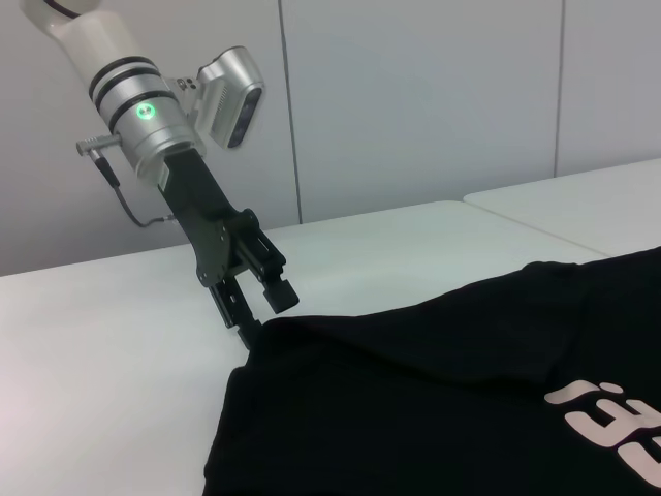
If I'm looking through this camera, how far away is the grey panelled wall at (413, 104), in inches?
The camera is 34.5 in from the grey panelled wall at (413, 104).
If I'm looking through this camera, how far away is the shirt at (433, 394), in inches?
The camera is 15.9 in from the shirt at (433, 394).
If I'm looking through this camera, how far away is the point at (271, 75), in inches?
The camera is 31.8 in from the point at (271, 75).
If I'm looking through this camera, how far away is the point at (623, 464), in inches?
The camera is 12.9 in from the point at (623, 464).
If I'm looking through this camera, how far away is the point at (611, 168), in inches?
The camera is 38.5 in from the point at (611, 168).
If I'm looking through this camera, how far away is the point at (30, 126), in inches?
The camera is 29.3 in from the point at (30, 126).
